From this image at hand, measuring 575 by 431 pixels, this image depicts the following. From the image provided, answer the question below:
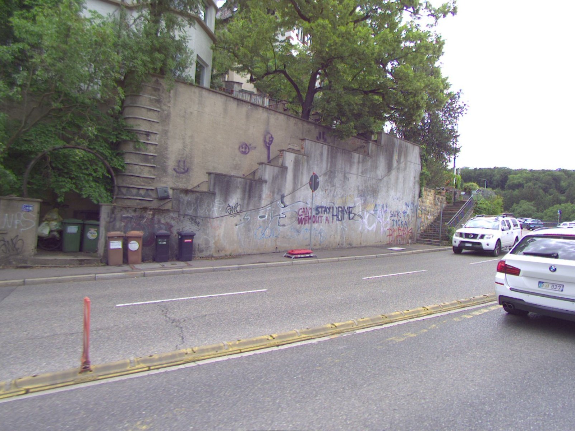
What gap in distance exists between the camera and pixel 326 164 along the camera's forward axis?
15.4 meters

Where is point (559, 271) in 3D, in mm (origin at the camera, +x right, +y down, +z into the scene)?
(3222, 641, 4280)

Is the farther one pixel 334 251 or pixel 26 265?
pixel 334 251

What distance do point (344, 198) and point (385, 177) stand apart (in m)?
3.24

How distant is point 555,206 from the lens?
198ft

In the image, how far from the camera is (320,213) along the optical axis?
15.3 meters

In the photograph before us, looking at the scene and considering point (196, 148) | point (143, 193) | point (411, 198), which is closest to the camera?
point (143, 193)

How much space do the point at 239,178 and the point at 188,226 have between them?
2.46 metres

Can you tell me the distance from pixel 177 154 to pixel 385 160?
33.9ft

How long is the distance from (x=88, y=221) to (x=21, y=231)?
8.26ft

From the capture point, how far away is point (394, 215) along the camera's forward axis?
18.7 m

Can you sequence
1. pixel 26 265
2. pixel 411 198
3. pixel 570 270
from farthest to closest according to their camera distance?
pixel 411 198, pixel 26 265, pixel 570 270

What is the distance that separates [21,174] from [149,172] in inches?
147

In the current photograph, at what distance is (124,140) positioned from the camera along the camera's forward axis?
1233cm

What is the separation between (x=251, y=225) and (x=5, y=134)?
7.98 metres

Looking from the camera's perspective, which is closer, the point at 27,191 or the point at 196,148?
the point at 27,191

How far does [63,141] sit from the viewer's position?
10.4m

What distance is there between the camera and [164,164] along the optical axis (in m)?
12.9

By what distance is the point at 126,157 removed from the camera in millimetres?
12348

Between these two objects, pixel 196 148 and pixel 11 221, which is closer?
pixel 11 221

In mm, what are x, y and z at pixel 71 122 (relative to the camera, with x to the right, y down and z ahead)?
(-7210, -2990, 11647)

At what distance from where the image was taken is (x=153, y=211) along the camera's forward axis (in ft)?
36.2

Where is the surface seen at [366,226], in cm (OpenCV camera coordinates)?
(385, 53, 1730)
